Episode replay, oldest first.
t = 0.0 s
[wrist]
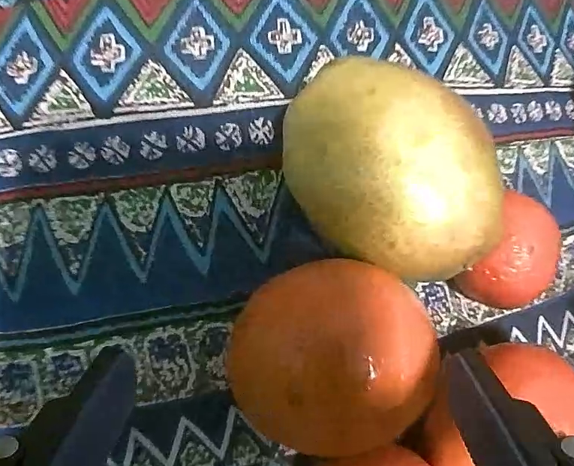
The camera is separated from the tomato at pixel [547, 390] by 130 mm.
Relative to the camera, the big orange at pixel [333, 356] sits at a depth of 115 mm.
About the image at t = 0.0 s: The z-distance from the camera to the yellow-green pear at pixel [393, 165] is 122 mm.
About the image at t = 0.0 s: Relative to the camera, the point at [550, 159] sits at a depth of 207 mm.
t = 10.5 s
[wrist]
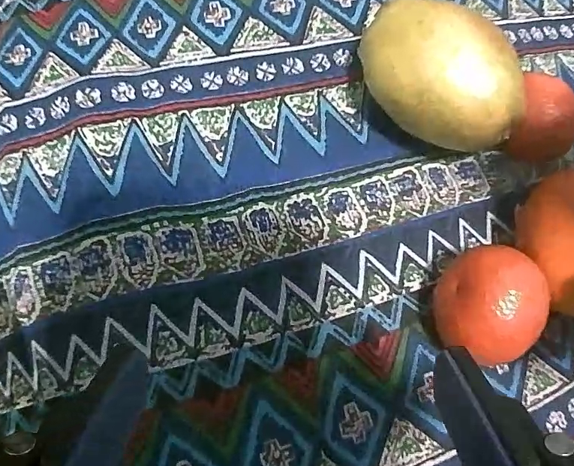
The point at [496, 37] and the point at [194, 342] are 176 mm apart.
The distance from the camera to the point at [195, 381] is 162 mm.
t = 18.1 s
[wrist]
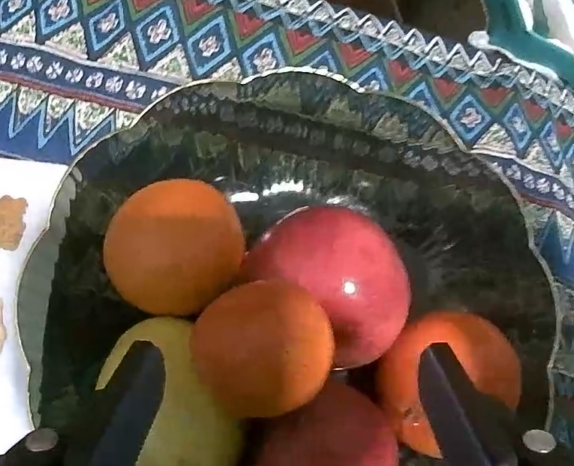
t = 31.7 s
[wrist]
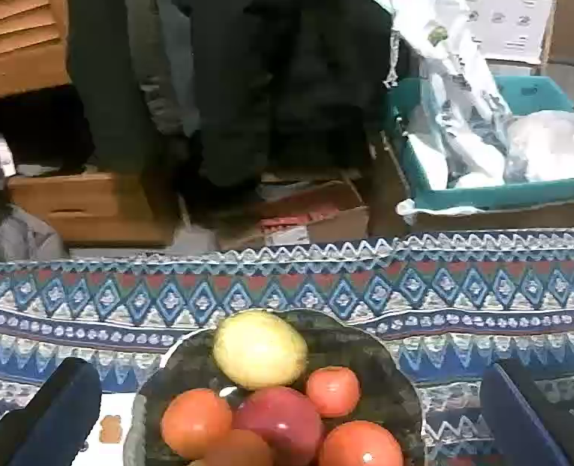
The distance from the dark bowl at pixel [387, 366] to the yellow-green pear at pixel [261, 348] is 106 mm.
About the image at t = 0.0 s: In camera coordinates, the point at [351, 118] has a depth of 129 mm.
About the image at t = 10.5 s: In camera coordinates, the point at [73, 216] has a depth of 174 mm.
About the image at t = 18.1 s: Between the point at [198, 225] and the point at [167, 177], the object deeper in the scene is the point at [167, 177].
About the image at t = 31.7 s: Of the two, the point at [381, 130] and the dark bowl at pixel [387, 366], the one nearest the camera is the dark bowl at pixel [387, 366].
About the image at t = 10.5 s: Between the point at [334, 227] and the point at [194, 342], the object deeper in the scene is the point at [334, 227].
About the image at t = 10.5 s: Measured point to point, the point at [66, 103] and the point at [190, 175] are 69 mm apart.
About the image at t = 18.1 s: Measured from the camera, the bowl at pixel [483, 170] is 220 mm away.
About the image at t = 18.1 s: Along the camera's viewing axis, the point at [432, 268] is 241 mm out.
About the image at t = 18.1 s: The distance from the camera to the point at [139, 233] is 182 mm.
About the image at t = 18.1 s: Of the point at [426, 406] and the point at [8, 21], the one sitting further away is the point at [8, 21].
